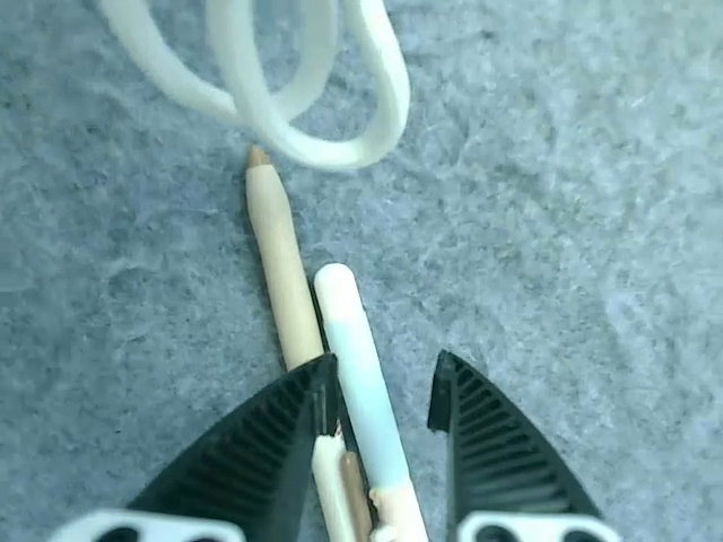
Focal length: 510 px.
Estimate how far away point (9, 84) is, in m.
0.137
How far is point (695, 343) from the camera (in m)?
0.151
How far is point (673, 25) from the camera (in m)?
0.141
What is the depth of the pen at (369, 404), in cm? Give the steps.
Physical size ≈ 1.2 cm
Opposite edges: (349, 410), (389, 399)
Size in the image = √((389 − 349)² + (410 − 399)²) = 41 px
Depth = focal length × physical size ÷ size in the image = 510 × 1.2 ÷ 41 = 14.9 cm
